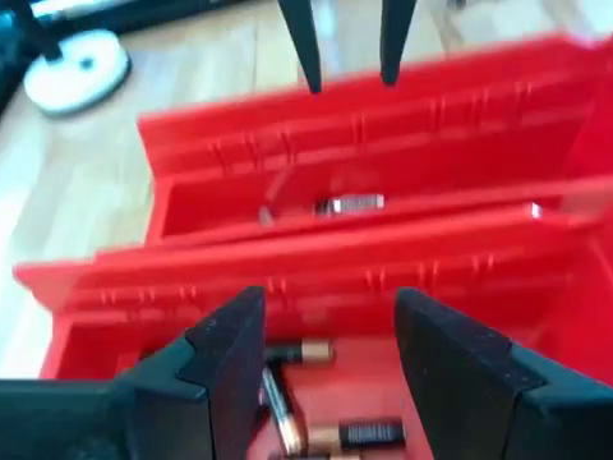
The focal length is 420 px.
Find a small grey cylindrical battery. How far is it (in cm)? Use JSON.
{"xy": [358, 435], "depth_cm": 21.0}
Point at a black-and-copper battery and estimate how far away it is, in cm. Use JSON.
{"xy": [309, 352], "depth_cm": 23.7}
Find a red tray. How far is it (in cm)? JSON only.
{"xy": [505, 122], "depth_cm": 24.8}
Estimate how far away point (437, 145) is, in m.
0.262
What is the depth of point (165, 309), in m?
0.226
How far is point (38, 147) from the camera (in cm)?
45.8
